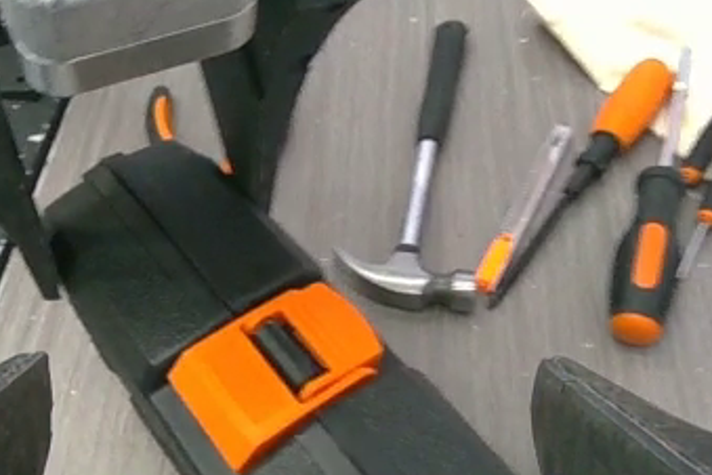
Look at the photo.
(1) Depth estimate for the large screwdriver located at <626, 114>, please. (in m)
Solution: 0.447 metres
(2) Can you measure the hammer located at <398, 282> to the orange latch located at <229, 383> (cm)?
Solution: 19.2 centimetres
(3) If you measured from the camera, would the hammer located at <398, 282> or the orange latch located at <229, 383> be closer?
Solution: the orange latch
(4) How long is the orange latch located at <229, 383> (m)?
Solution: 0.055 metres
